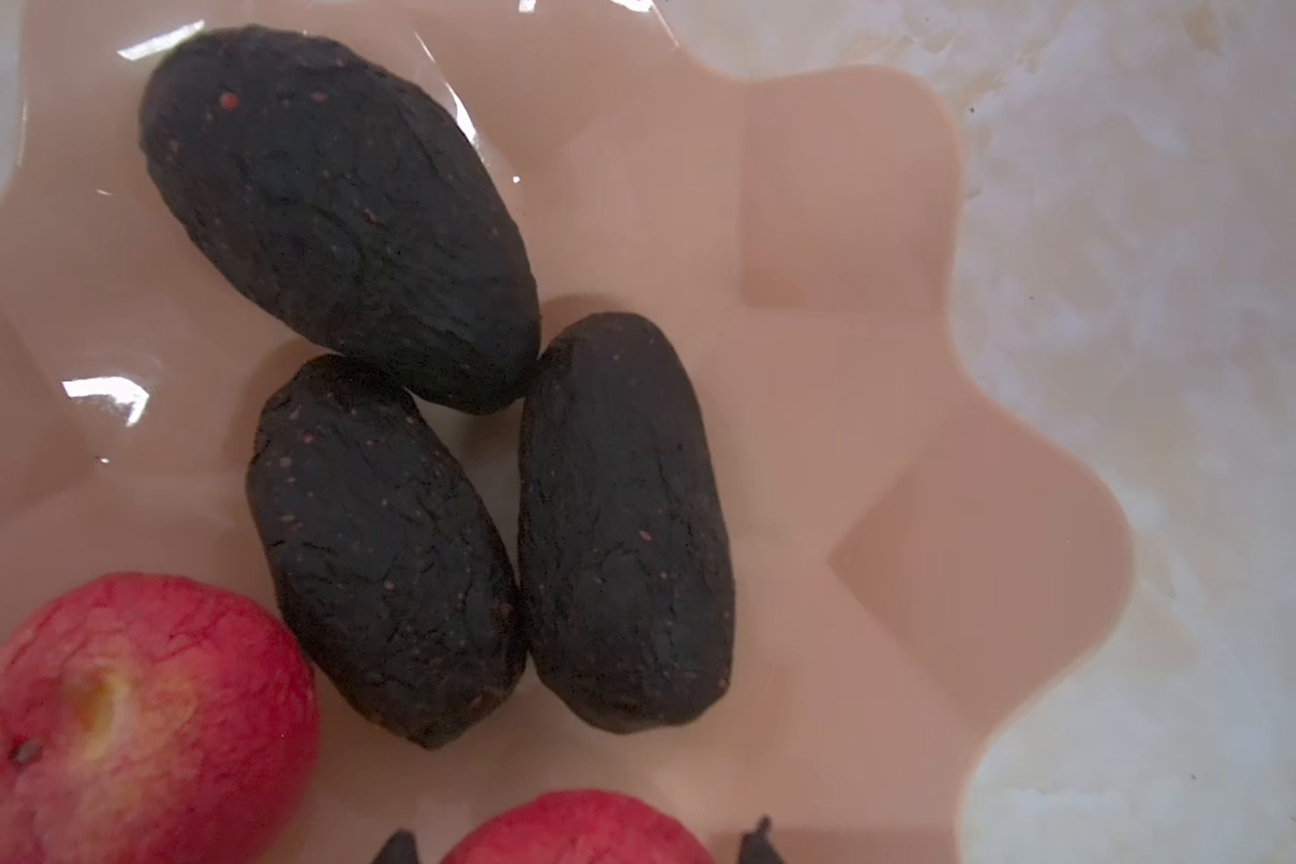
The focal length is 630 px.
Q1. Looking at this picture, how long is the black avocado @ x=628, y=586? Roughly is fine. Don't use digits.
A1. Three inches.

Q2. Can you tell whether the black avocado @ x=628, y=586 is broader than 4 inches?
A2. Nope.

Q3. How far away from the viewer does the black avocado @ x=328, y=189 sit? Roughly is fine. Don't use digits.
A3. Five inches.

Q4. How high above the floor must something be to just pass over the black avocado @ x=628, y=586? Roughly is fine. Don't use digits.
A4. Two inches.

